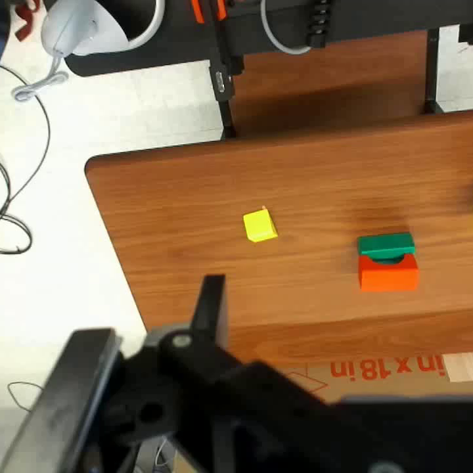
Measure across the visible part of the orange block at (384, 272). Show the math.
Actual size ≈ 6.4 cm
Edges: (359, 274), (418, 271)
Apparent size = √((418 - 359)² + (274 - 271)²) = 59 px
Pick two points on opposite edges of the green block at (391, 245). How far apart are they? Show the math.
Actual size ≈ 6.2 cm
Edges: (358, 249), (414, 244)
Apparent size = √((414 - 358)² + (249 - 244)²) = 56 px
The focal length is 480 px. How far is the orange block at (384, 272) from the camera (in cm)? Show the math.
Distance = focal length · actual size / apparent size = 480 · 6.4 / 59 = 52.1 cm
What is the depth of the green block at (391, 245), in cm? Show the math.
Distance = focal length · actual size / apparent size = 480 · 6.2 / 56 = 53.1 cm
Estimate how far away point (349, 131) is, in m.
0.50
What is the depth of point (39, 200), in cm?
149.3
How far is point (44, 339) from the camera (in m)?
1.87
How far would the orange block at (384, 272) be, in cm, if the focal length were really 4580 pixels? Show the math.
Distance = focal length · actual size / apparent size = 4580 · 6.4 / 59 = 496.8 cm
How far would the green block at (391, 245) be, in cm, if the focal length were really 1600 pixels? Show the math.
Distance = focal length · actual size / apparent size = 1600 · 6.2 / 56 = 177.1 cm
